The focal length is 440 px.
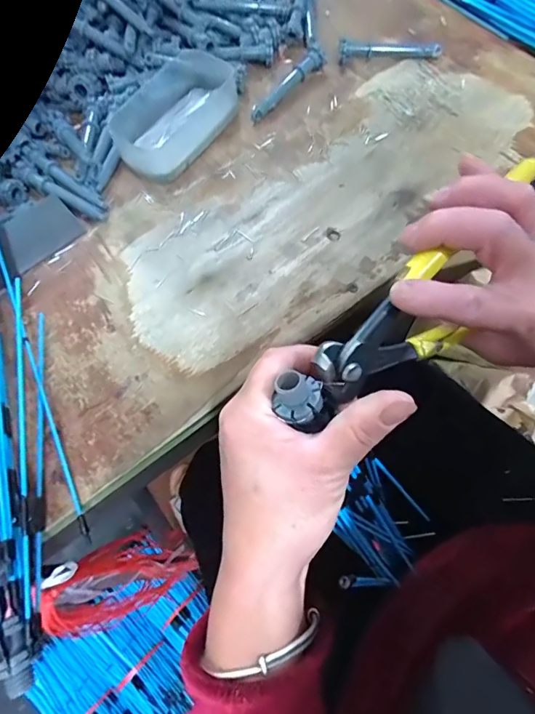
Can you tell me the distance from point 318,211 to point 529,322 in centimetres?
19.7

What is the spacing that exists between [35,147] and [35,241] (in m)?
0.094

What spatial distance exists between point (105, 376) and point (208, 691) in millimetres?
204

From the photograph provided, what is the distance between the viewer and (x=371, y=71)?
1.392 ft

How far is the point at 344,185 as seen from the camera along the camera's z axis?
1.219ft

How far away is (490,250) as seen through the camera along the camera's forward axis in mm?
207

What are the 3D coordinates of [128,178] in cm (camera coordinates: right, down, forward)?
(-12.5, -16.0, 39.5)

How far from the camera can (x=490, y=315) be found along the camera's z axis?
21.2 centimetres

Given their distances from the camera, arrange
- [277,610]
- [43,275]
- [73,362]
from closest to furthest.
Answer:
[277,610] < [73,362] < [43,275]

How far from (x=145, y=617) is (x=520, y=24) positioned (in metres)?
1.070

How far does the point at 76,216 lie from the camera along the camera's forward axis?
379 millimetres

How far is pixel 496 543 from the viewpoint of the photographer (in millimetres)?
303

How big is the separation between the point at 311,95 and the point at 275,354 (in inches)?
12.65

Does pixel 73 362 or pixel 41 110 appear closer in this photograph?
pixel 73 362

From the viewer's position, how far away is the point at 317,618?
8.53 inches

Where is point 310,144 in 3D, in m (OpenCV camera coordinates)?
(0.038, -0.186, 0.387)

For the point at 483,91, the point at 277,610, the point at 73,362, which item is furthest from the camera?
the point at 483,91

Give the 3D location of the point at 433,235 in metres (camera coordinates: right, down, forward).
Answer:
(0.079, -0.058, 0.209)

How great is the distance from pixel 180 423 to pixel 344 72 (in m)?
0.372

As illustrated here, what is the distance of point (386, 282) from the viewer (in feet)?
1.077

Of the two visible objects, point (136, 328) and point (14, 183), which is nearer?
point (136, 328)

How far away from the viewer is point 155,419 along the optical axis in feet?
0.986
